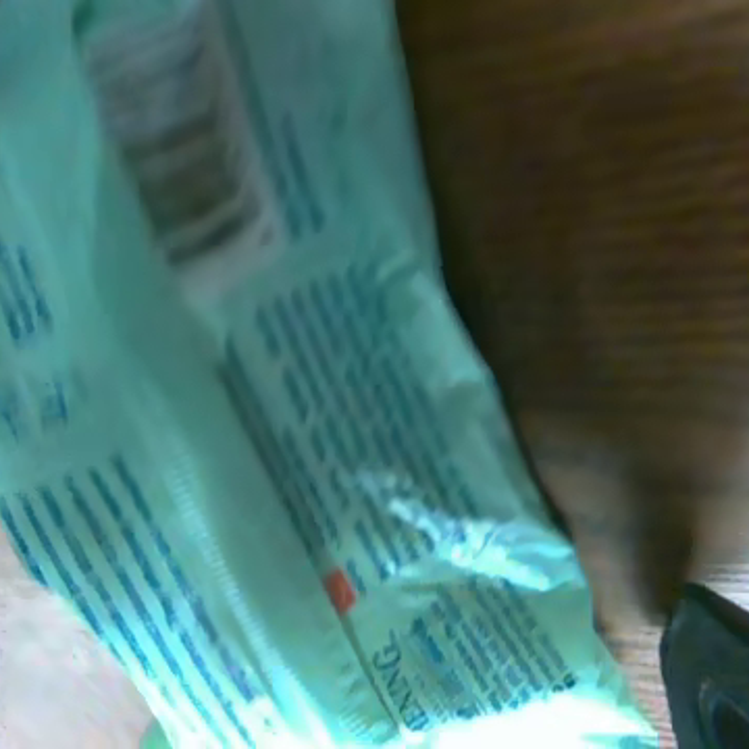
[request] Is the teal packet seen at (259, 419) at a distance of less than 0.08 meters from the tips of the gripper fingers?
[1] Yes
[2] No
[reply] 1
